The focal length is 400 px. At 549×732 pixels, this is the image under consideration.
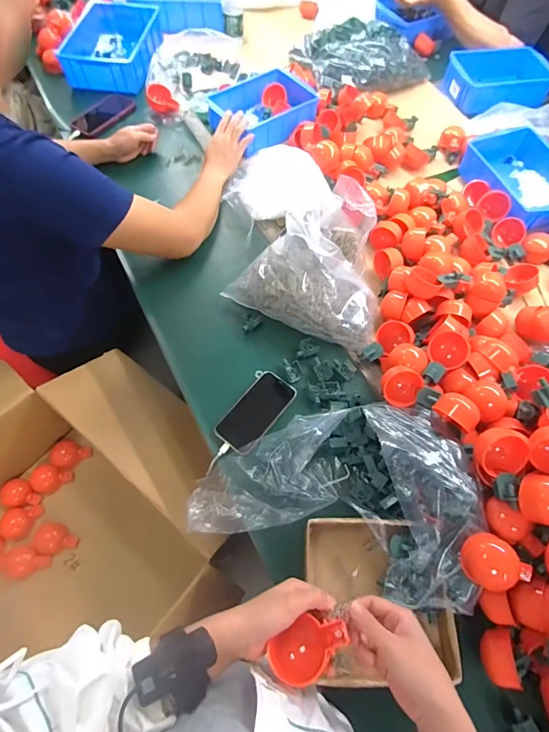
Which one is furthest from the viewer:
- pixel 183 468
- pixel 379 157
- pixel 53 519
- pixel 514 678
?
pixel 379 157

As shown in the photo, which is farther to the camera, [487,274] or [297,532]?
[487,274]

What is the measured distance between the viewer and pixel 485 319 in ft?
2.420

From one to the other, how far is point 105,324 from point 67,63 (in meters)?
0.703

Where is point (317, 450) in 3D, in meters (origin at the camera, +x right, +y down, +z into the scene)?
(0.068, 0.136, 0.639)

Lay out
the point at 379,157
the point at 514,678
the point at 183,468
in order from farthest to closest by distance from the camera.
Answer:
the point at 379,157, the point at 183,468, the point at 514,678

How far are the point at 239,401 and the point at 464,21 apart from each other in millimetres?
1212

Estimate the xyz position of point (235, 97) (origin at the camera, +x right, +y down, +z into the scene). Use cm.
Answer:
(-9.8, -68.1, 101.4)

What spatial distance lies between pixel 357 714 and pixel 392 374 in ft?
1.642

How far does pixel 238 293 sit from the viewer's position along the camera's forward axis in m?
0.775

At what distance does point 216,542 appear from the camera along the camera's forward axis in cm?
67.7

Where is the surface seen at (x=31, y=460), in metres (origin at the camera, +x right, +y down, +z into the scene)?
(-0.544, 0.211, 0.891)

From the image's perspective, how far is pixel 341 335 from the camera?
2.388 feet

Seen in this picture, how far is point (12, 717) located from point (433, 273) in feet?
2.650

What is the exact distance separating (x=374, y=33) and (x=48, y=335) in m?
1.165

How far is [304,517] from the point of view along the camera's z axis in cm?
58.7

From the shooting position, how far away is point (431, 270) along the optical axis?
758 mm

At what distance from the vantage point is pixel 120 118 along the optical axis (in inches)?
40.11

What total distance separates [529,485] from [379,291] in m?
0.443

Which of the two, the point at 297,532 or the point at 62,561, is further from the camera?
the point at 62,561

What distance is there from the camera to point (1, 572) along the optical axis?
31.29 inches

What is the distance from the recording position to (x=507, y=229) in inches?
33.37

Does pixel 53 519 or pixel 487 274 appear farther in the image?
pixel 53 519
